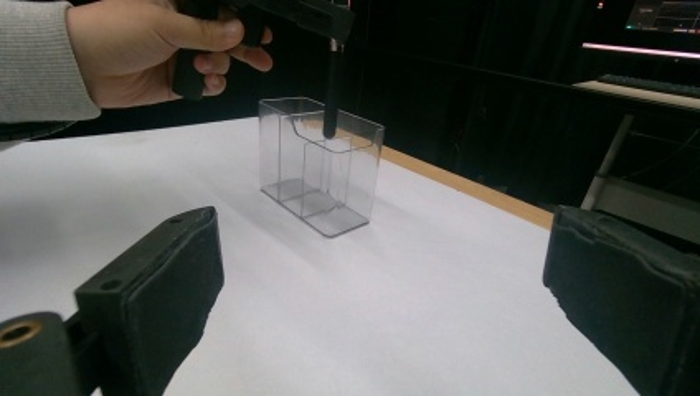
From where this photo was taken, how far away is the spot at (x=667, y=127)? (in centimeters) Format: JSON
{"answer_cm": 143.0}

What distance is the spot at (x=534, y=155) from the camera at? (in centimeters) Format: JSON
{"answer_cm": 199.3}

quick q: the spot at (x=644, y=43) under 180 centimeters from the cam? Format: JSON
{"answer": true}

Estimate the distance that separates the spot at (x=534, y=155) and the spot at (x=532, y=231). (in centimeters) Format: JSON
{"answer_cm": 181.8}

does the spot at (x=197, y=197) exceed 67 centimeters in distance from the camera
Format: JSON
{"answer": false}

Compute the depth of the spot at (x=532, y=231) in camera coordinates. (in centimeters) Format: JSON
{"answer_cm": 39.7}

